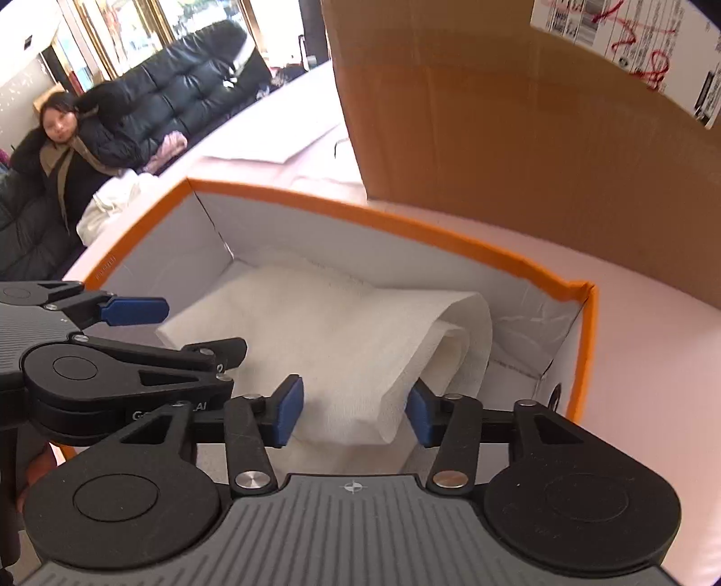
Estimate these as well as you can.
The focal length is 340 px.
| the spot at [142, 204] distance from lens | 464 mm |
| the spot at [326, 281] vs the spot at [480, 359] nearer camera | The spot at [480, 359] |
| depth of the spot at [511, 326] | 178 mm |
